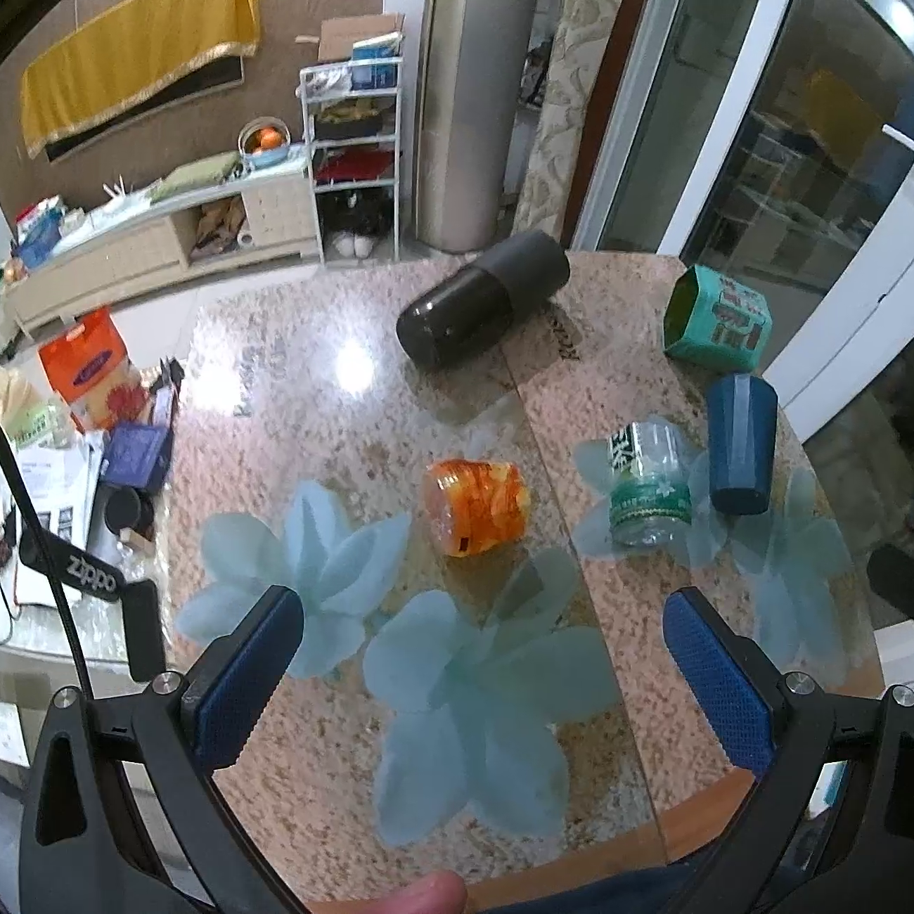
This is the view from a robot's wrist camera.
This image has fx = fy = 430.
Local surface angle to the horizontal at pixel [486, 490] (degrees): 24
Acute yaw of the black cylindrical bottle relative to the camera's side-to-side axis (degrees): 46
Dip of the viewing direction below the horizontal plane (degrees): 61
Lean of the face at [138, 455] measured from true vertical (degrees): 87
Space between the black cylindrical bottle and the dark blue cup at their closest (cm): 17.4
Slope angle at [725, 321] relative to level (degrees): 62
